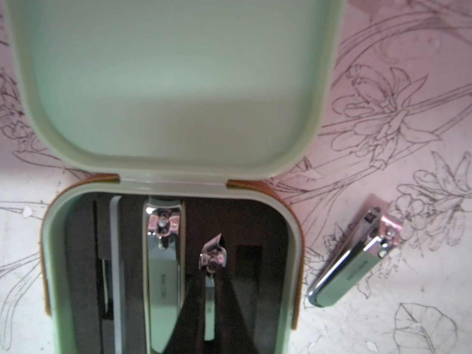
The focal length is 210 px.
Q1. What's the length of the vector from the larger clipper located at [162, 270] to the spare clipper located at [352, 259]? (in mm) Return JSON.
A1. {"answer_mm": 88}

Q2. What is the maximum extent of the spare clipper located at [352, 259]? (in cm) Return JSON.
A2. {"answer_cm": 5.6}

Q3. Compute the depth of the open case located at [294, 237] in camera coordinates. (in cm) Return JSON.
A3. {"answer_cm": 8.9}

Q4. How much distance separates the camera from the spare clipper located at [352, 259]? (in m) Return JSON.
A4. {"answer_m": 0.101}

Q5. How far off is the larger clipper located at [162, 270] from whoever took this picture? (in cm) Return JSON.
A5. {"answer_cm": 9.5}

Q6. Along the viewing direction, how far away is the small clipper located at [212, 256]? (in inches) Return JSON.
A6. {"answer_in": 3.8}

